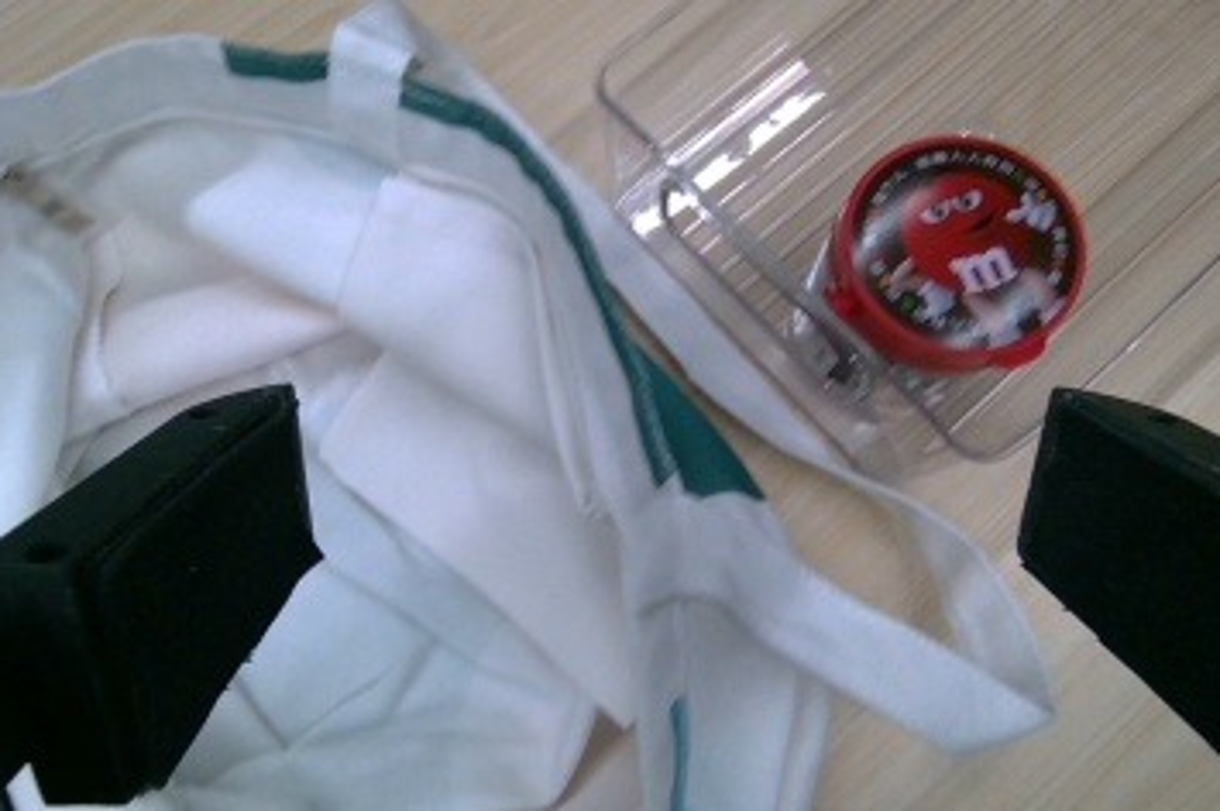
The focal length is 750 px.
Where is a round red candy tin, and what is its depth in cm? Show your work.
Pixel: (957, 249)
Edges: (839, 216), (1074, 294)
Size in the image = √((1074 - 839)² + (294 - 216)²) = 248 px
Actual size ≈ 6.4 cm
Depth = focal length × actual size / size in the image = 750 × 6.4 / 248 = 19.4 cm
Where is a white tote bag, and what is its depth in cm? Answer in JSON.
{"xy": [225, 218], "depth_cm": 25.2}
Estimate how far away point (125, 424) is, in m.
0.269
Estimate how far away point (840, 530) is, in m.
0.261
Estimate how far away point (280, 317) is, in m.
0.261
